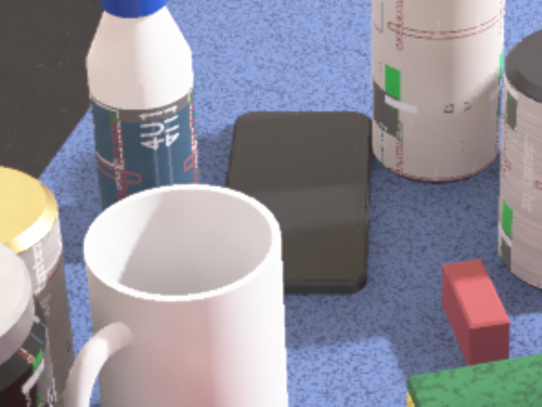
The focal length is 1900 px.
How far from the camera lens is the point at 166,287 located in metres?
0.807

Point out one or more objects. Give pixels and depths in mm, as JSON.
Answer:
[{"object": "mug", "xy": [181, 344], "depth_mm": 731}, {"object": "phone", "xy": [311, 192], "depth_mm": 950}]

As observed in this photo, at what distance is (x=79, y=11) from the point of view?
2.942 metres

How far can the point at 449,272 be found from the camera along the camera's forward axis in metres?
0.863

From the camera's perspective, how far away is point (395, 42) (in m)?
0.924

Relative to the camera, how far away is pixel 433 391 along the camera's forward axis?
2.567 feet
